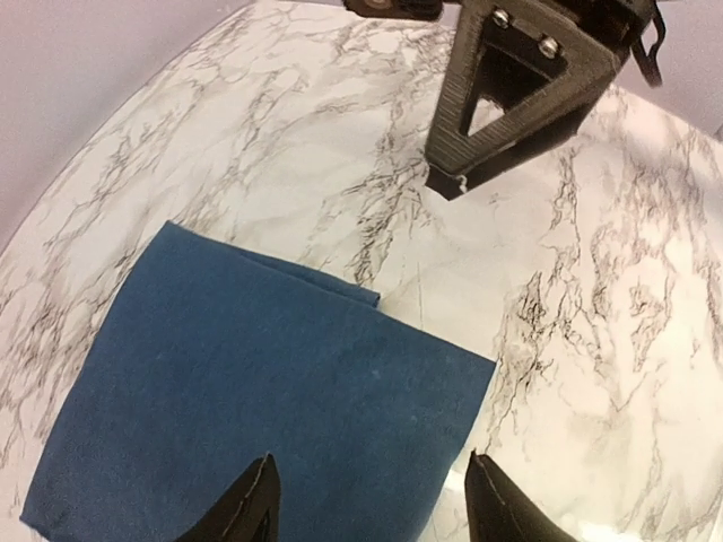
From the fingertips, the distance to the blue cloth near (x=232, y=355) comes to 6.4 in.
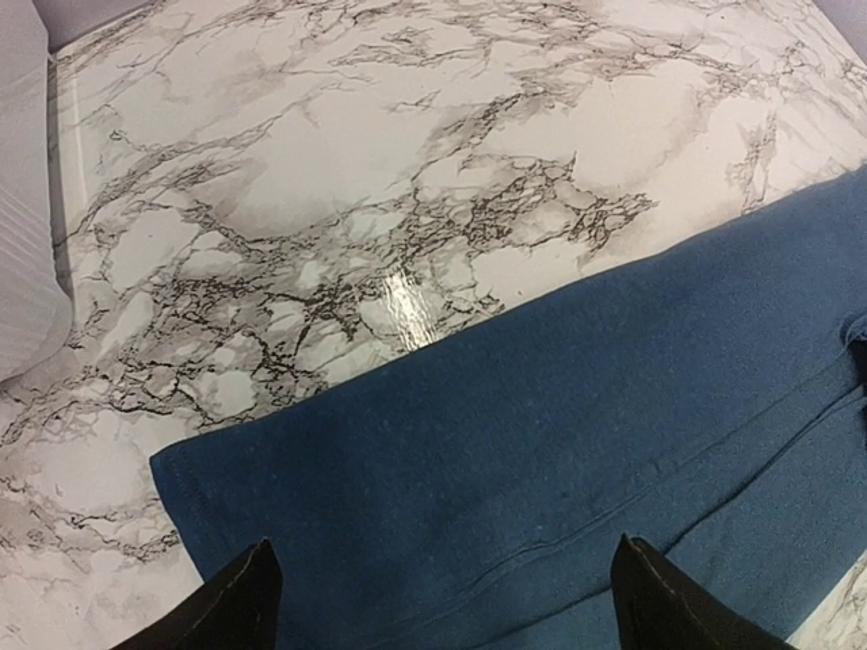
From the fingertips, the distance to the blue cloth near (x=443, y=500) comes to 4.0 in.
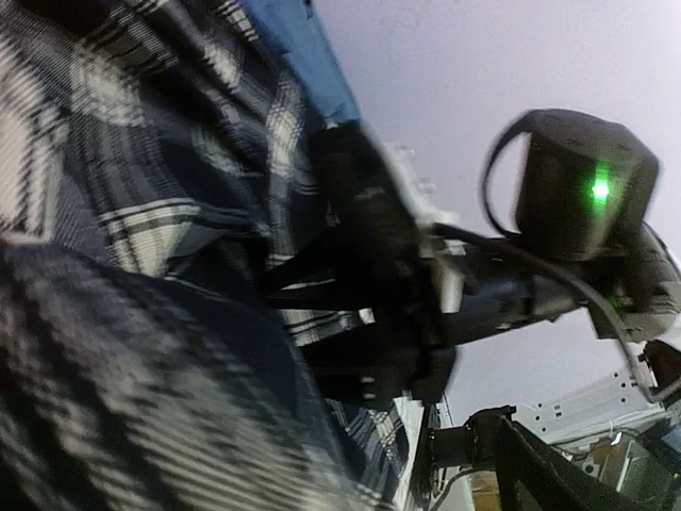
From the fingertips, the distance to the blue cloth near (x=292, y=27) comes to 16.8 in.
